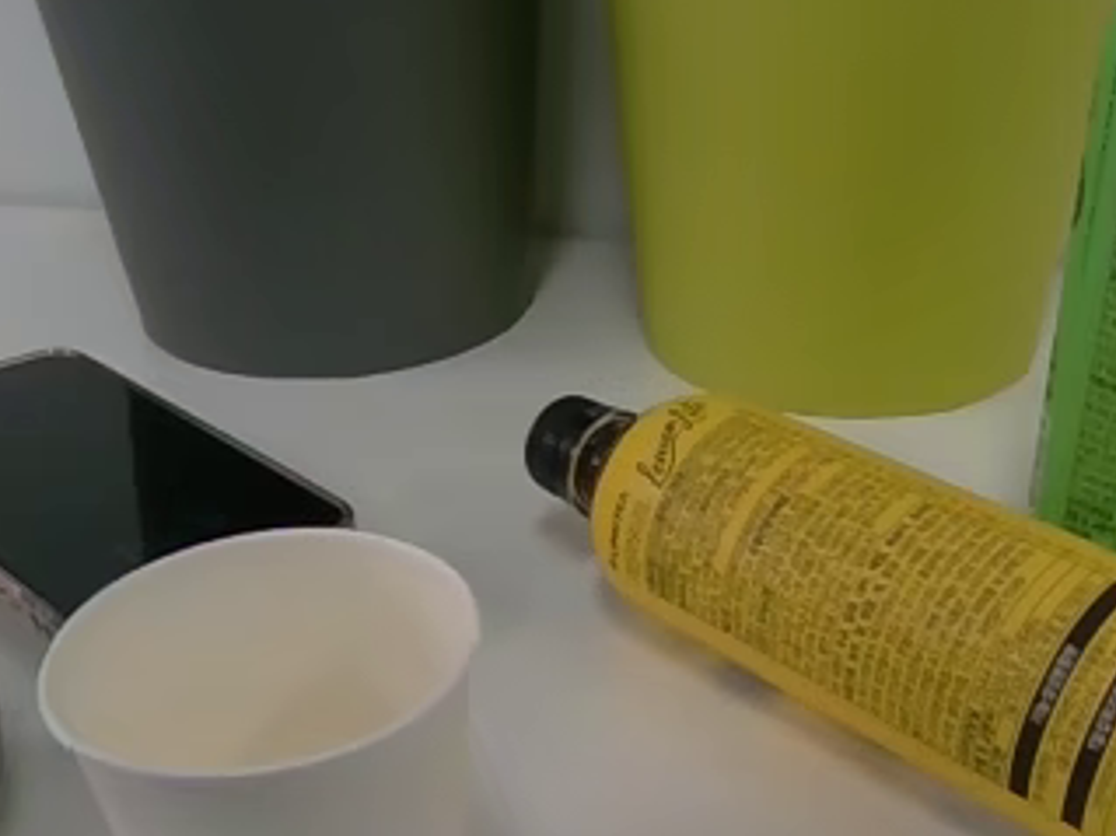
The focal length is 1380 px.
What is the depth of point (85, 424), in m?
0.403
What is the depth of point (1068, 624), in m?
0.283
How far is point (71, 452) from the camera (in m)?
0.389
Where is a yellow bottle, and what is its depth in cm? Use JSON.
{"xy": [1079, 694], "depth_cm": 27.7}
